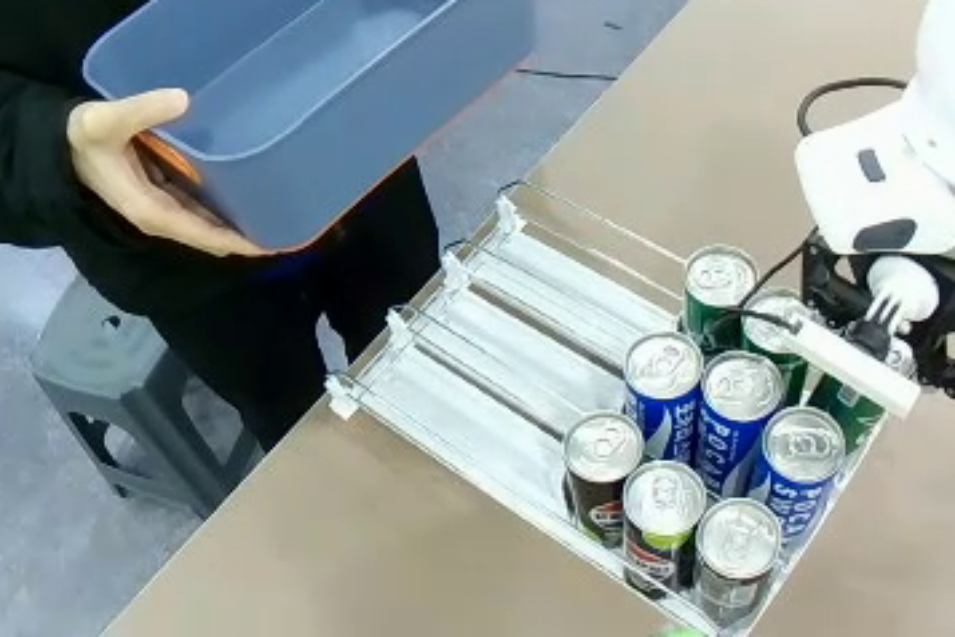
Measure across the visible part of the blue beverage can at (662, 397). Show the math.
Physical size ≈ 4.6 cm
Endpoints: (627, 397), (699, 397)
Size in the image = 699 - 627 = 72 px
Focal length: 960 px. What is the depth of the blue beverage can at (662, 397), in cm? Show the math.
Depth = focal length · physical size / size in the image = 960 · 4.6 / 72 = 61.3 cm
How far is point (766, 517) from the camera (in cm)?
54.6
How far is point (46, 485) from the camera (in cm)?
189.9
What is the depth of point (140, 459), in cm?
184.2
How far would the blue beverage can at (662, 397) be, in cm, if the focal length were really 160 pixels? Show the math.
Depth = focal length · physical size / size in the image = 160 · 4.6 / 72 = 10.2 cm
